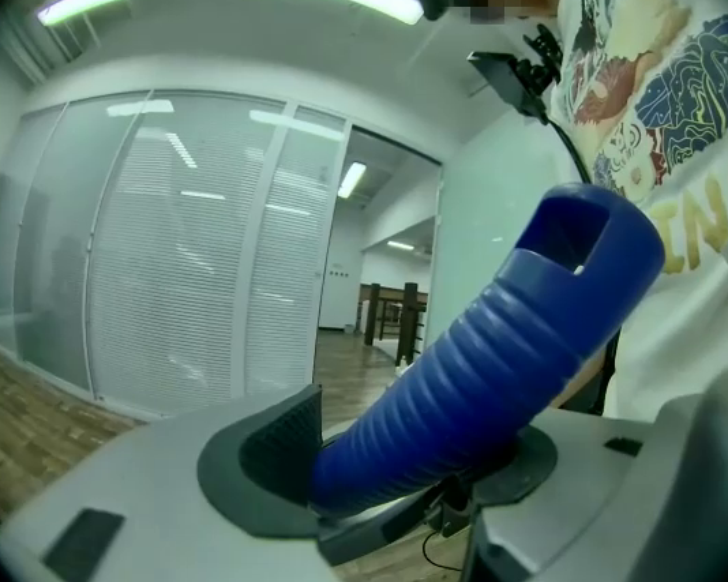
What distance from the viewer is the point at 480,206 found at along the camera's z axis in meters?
1.188

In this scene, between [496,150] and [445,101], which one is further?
[445,101]

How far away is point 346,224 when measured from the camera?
5.098 m

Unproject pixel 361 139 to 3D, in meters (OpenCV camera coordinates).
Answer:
(-0.067, -2.494, 2.915)

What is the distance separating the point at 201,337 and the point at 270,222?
85.8 cm

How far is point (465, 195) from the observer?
4.415 feet

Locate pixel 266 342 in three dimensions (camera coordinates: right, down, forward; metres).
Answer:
(-0.634, 0.337, 1.261)

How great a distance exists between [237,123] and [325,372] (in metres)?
2.763

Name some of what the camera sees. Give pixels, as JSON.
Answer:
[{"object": "ribbed blue grip", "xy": [494, 359]}]

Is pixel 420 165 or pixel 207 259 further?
pixel 420 165

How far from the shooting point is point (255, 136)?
1.154 meters

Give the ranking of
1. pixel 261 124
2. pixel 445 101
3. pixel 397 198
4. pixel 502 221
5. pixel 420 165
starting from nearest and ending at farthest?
pixel 502 221 → pixel 261 124 → pixel 445 101 → pixel 420 165 → pixel 397 198

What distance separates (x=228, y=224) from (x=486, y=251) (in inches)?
64.13

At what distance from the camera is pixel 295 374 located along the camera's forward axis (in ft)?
4.350

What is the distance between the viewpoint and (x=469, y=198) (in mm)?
1303

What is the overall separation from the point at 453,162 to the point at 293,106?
138.2 centimetres

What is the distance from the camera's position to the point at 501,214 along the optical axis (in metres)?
1.017

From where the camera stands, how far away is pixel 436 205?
171.7cm
